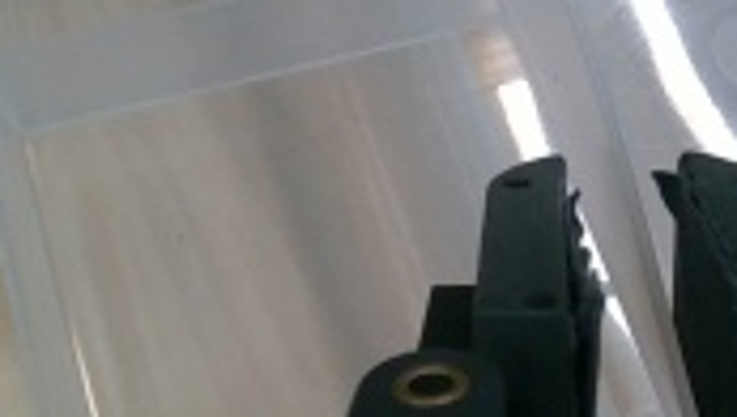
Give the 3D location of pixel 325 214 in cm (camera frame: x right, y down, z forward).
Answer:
(-1.2, 0.2, 29.4)

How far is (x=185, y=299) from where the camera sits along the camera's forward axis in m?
0.28

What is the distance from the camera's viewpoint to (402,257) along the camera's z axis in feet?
0.95

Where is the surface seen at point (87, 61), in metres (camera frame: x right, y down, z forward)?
(-0.085, -0.046, 0.307)

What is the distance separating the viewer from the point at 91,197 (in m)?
0.29

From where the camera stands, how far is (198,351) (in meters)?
0.28

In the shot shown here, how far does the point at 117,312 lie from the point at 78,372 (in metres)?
0.02

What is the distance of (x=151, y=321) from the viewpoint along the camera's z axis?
0.28 m

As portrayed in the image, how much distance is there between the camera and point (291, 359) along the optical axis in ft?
0.92

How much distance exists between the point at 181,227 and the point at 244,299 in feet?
0.10

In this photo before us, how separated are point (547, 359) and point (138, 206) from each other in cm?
23.2

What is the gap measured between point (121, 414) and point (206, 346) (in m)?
0.03

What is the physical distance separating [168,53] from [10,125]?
50 mm

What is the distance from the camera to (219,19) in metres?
0.31

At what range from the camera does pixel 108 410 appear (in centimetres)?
27.4

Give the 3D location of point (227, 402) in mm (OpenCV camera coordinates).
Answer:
(-38, 54, 275)

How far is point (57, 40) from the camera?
0.31m
